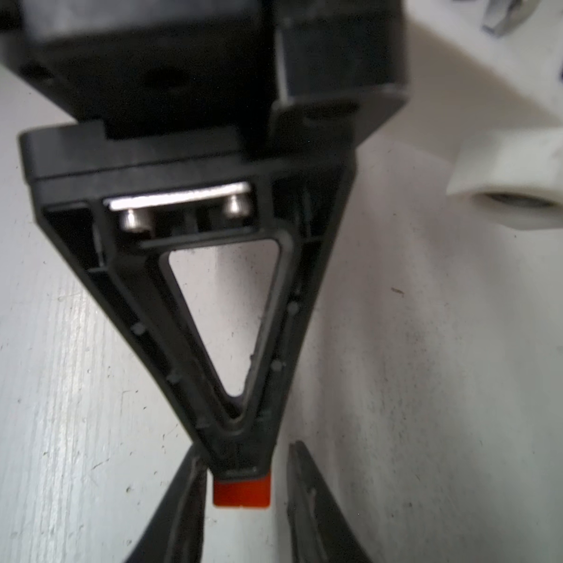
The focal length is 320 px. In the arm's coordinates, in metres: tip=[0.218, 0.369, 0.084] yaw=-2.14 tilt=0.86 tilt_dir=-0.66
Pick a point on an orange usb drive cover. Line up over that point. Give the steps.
Orange usb drive cover: at (239, 493)
Where the gripper would land: (249, 459)
Error right in the image ≈ -0.003 m
Error up in the image ≈ -0.008 m
Image right, in the arm's axes = (cos(yaw), sin(yaw)) = (cos(-2.14), sin(-2.14)) = (-0.539, -0.842)
Image up, in the arm's axes = (-sin(yaw), cos(yaw)) = (0.842, -0.539)
Move = error right * image right + error up * image up = -0.003 * (-0.539, -0.842) + (-0.008) * (0.842, -0.539) = (-0.005, 0.007) m
Target = tip + move = (0.218, 0.369) + (-0.005, 0.007) = (0.213, 0.376) m
Distance to move = sqrt((-0.005)^2 + 0.007^2) = 0.009 m
Lined up before the move (within 0.02 m)? 0.009 < 0.02, so yes
